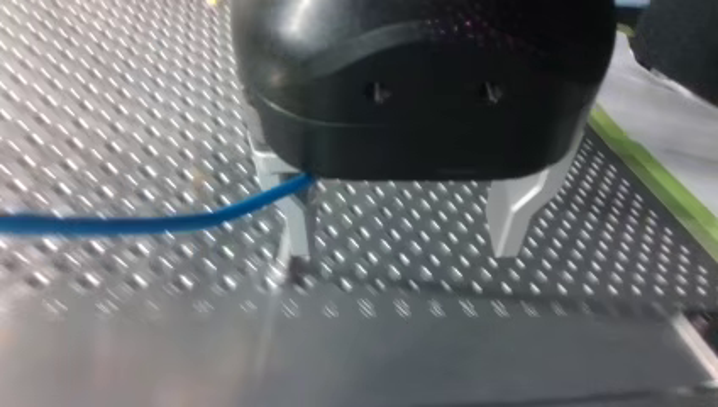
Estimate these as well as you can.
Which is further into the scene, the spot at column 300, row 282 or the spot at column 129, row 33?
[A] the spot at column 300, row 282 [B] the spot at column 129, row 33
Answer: B
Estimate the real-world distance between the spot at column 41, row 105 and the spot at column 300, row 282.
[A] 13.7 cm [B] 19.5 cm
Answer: B
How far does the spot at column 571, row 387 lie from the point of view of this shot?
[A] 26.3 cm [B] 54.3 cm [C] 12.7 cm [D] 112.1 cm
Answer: A
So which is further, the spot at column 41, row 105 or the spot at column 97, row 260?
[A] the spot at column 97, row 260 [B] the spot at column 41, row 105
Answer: B
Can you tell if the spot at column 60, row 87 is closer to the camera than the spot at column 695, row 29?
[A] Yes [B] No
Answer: A
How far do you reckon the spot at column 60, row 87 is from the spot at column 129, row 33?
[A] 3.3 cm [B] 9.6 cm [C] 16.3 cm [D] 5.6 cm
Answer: B
